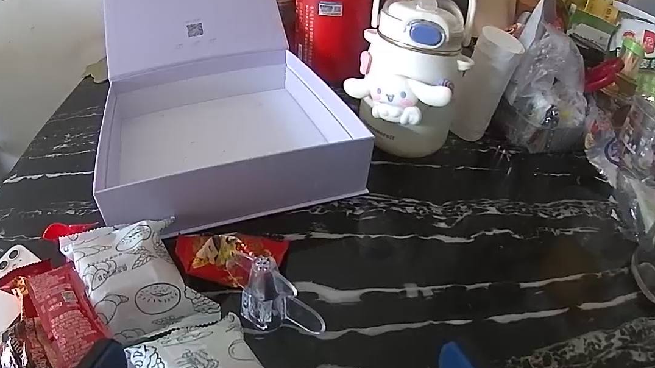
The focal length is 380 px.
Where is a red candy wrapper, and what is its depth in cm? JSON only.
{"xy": [202, 256], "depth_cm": 24.5}
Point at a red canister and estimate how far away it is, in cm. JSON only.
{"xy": [331, 0], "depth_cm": 39.8}
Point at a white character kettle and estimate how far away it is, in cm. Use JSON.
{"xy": [412, 66], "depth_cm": 28.5}
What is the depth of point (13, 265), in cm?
25.9
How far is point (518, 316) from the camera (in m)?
0.238
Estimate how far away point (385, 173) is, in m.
0.350
